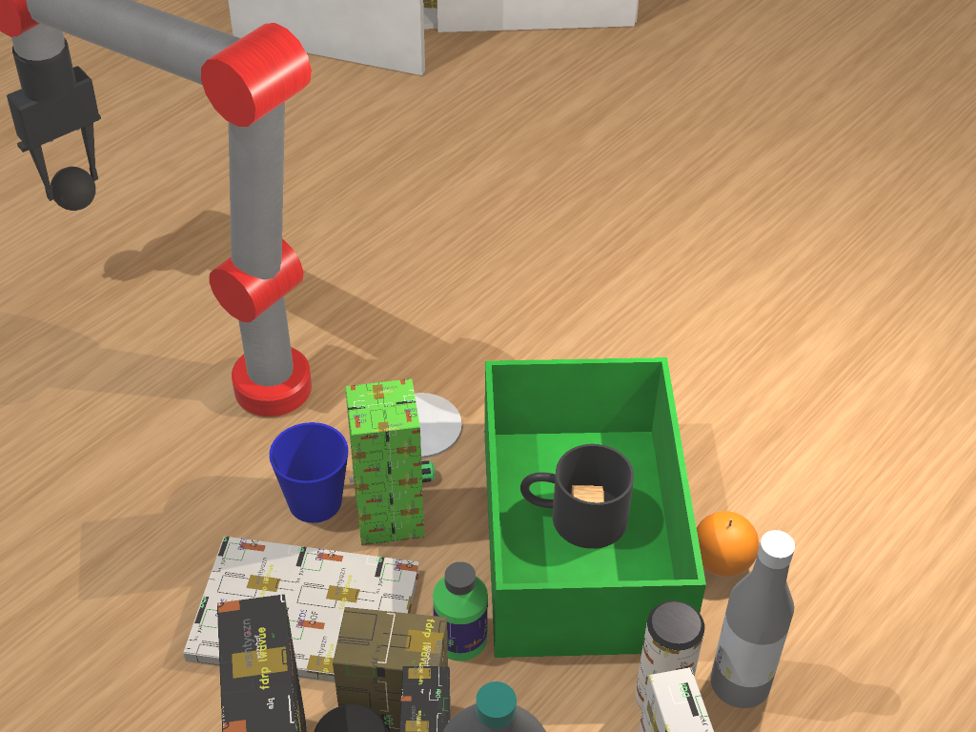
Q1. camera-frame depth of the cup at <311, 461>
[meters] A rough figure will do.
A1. 1.5

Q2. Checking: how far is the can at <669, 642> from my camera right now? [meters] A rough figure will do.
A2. 1.3

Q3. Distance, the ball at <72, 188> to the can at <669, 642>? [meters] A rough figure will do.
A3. 0.9

